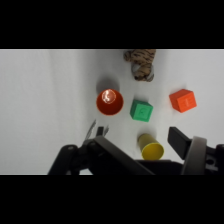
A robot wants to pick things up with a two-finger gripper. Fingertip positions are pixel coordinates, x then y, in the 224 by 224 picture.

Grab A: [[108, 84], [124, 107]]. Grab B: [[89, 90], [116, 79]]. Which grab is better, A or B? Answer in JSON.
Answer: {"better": "A", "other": "slips"}

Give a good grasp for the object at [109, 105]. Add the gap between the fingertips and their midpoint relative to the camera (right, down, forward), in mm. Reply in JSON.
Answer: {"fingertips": [[93, 99], [119, 88]], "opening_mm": 90, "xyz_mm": [-18, -61, 382]}

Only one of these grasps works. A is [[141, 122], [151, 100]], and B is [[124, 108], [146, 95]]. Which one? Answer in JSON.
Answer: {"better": "A", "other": "slips"}

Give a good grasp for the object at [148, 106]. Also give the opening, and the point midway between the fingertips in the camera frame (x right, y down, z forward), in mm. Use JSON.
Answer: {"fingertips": [[133, 120], [147, 99]], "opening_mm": 88, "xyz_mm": [98, -11, 426]}

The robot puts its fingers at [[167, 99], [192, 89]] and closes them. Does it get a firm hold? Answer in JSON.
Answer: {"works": true}

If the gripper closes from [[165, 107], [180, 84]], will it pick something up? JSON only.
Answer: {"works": false, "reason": "slips"}

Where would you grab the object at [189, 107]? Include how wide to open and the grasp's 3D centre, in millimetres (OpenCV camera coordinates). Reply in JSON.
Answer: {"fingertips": [[174, 111], [189, 88]], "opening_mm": 89, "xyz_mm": [242, -45, 422]}

